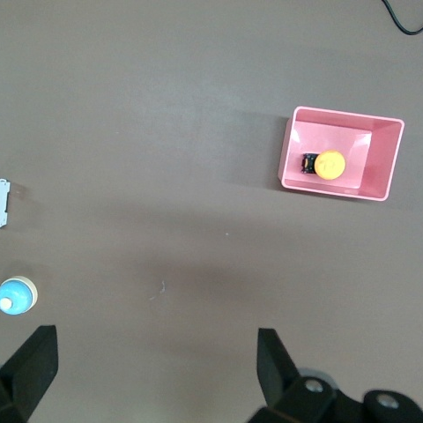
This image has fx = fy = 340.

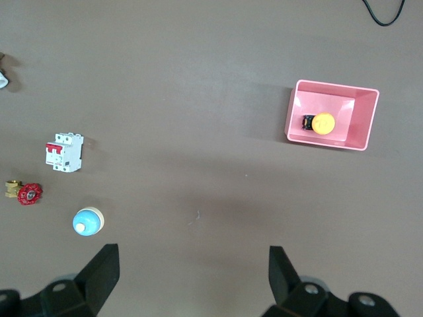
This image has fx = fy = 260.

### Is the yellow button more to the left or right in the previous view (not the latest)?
Right

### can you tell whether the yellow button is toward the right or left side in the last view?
Right

